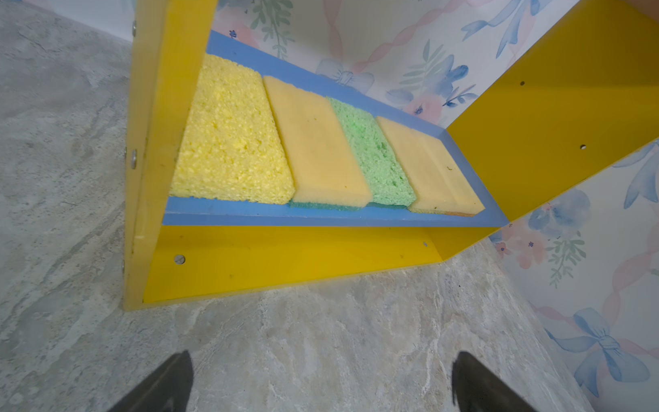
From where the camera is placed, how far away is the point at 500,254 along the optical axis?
801 millimetres

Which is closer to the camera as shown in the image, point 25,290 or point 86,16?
point 25,290

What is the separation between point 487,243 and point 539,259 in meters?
0.14

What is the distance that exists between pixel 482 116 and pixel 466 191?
209mm

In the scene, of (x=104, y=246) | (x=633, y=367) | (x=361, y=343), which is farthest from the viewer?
(x=633, y=367)

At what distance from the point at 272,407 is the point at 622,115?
0.52 meters

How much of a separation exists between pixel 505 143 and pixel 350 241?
0.30m

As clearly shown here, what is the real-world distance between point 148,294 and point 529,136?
53.9 centimetres

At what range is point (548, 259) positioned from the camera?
713 millimetres

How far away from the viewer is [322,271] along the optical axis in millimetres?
350

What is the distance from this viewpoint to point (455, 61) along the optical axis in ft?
2.14

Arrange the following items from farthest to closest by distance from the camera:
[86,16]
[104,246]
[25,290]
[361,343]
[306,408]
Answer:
[86,16] → [361,343] → [306,408] → [104,246] → [25,290]

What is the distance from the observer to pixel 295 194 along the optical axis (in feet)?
0.60

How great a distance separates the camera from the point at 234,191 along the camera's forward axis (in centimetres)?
16.1

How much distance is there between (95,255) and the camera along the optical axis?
0.762ft

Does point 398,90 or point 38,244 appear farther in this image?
point 398,90

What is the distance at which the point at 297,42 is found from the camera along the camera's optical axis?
507mm

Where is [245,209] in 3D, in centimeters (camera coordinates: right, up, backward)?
(-5.4, -0.2, -17.0)

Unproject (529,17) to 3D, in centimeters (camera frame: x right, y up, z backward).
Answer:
(43.9, 38.7, -62.0)

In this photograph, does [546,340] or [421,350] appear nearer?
[421,350]

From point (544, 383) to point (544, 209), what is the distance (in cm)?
40.2

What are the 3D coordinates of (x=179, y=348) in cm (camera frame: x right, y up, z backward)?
(-13.1, -11.6, -23.0)

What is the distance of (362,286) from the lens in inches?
15.41
